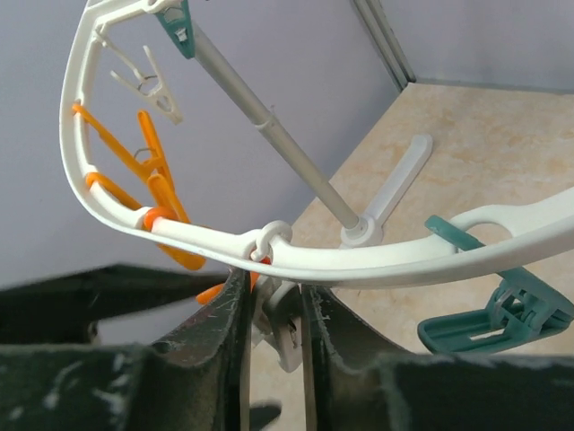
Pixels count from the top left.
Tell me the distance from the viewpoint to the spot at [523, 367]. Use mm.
33 mm
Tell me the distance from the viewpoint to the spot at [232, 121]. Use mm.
640 mm
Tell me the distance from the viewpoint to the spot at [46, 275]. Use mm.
574 mm
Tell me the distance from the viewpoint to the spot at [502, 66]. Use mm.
586 mm
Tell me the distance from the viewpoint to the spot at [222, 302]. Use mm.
102 mm
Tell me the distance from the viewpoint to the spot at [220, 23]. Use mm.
578 mm
